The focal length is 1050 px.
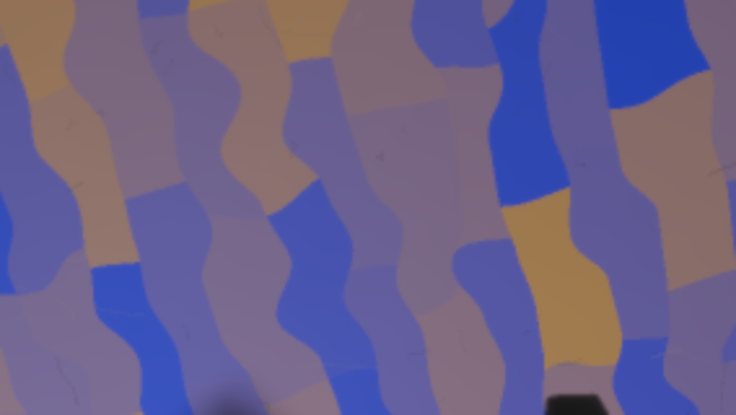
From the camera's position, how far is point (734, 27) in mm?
231

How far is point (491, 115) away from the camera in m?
0.231

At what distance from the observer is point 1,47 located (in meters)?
0.211

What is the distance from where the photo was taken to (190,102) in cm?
22.1

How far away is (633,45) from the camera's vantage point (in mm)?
230

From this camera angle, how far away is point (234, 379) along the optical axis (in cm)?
24.5

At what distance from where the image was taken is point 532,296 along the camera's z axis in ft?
0.812

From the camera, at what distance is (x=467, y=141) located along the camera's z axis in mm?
232
